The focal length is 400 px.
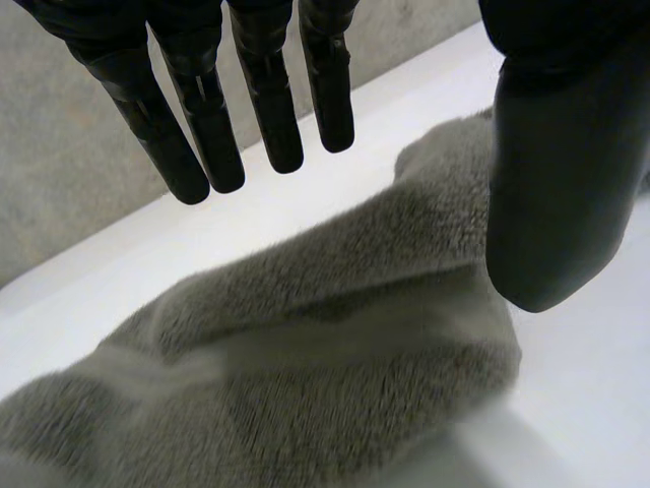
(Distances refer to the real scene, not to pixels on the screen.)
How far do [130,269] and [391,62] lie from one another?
0.535 metres

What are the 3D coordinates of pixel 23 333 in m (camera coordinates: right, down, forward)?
(-0.303, 0.087, 0.396)

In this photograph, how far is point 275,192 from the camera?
427 millimetres

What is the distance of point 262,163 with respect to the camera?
53.8 cm

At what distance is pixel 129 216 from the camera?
1.976ft

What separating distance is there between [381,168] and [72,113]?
0.442 meters

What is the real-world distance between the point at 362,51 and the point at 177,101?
307 millimetres

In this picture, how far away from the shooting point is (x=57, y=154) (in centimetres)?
54.7

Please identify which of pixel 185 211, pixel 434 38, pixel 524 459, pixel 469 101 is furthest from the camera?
pixel 434 38

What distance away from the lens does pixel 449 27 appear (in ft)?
2.286

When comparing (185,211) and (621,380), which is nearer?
(621,380)

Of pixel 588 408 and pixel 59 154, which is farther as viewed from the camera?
pixel 59 154

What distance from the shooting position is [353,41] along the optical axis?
0.643m

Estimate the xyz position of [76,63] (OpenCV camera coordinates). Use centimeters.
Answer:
(-32.7, -24.1, 51.8)

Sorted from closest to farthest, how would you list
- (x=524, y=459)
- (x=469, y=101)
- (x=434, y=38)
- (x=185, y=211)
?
(x=524, y=459)
(x=469, y=101)
(x=185, y=211)
(x=434, y=38)

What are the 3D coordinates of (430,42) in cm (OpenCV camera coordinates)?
(18.2, -35.9, 69.2)

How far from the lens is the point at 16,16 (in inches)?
18.88

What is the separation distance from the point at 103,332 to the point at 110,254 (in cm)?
19.0

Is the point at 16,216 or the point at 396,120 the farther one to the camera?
the point at 16,216

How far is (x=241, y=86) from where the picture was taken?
60.3cm

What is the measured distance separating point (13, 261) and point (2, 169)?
0.445ft

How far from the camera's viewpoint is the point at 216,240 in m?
0.386

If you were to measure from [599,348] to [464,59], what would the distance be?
50.4 centimetres
